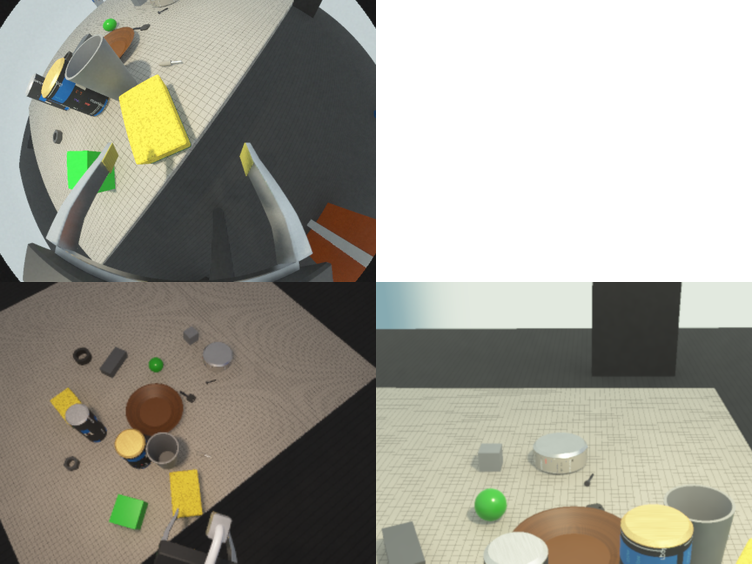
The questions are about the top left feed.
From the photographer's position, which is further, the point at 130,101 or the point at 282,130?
the point at 282,130

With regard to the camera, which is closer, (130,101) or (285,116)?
(130,101)

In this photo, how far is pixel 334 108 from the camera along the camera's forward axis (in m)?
0.827

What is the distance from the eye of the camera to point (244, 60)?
7.28 inches

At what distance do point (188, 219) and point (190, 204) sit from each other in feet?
0.447

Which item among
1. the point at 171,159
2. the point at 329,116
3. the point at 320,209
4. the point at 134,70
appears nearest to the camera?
the point at 171,159

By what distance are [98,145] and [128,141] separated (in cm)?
7.0

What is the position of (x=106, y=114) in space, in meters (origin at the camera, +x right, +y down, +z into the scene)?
(-0.152, -0.048, 0.218)

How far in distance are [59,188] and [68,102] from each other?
0.258 m

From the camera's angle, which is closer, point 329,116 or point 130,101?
point 130,101

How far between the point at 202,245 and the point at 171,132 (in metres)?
1.211

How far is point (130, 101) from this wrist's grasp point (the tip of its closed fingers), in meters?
0.110

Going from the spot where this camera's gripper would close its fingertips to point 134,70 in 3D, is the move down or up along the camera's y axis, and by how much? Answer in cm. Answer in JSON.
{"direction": "up", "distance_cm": 13.9}

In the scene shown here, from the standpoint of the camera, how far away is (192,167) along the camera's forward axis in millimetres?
1035

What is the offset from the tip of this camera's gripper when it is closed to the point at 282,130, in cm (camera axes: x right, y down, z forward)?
(79.0, -9.5, 84.0)

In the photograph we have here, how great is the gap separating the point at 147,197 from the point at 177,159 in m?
0.073

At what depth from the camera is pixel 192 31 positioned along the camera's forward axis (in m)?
0.211

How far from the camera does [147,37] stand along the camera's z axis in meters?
0.230

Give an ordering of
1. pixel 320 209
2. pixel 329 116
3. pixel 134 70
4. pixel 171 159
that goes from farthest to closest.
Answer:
pixel 329 116 → pixel 320 209 → pixel 134 70 → pixel 171 159

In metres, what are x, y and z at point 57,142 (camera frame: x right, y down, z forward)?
(-0.331, 0.003, 0.233)

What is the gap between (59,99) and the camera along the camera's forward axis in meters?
0.129

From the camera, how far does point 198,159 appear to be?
1.035m

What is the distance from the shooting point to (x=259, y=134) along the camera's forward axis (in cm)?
97.3

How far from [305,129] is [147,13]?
135.5 centimetres

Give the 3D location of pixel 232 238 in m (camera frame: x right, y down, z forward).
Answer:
(0.373, 0.824, 0.896)

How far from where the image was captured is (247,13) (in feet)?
0.649

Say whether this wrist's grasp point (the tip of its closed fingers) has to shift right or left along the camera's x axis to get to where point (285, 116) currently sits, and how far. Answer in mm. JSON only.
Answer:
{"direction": "right", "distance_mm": 847}
